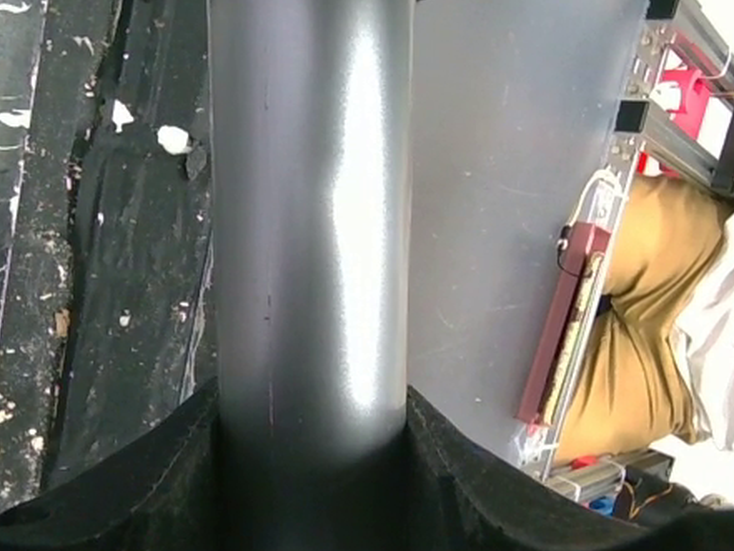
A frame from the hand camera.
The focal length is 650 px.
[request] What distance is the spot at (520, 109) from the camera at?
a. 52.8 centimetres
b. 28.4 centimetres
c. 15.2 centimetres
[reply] a
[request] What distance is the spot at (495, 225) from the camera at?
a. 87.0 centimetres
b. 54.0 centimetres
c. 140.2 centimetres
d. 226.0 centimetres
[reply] b
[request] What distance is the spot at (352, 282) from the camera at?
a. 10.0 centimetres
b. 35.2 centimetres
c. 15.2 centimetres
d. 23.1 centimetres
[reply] a
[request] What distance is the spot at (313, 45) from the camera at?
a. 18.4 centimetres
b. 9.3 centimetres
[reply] b
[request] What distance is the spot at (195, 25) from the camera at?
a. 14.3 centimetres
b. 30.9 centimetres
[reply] b
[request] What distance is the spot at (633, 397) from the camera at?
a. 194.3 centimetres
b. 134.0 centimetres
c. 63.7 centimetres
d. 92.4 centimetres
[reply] d
